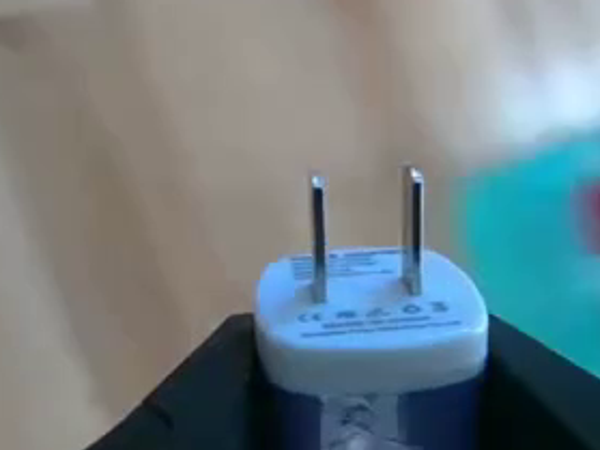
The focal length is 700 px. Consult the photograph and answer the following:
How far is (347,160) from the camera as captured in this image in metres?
0.26

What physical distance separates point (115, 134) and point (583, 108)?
0.23m

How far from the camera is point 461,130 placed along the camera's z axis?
0.29m

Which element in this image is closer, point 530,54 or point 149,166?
point 149,166

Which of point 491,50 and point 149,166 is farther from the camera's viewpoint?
point 491,50

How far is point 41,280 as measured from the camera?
0.20 metres

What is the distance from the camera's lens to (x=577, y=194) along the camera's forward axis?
31.9 cm

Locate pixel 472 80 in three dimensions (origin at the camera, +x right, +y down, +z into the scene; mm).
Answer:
(74, -62, 298)

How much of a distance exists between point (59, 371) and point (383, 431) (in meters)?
0.15

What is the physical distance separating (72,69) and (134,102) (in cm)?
2.1

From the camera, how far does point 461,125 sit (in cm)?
29.3

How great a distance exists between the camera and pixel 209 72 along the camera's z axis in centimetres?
23.6

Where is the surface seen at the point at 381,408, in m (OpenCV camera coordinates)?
(0.010, 0.022, 0.082)

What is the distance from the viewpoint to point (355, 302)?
89mm

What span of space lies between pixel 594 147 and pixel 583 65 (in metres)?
0.04

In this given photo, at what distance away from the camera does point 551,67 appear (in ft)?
1.07

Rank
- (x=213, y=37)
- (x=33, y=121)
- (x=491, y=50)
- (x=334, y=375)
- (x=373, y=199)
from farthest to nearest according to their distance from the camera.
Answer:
(x=491, y=50), (x=373, y=199), (x=213, y=37), (x=33, y=121), (x=334, y=375)

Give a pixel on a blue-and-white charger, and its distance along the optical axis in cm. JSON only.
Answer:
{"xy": [370, 397], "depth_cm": 8.2}
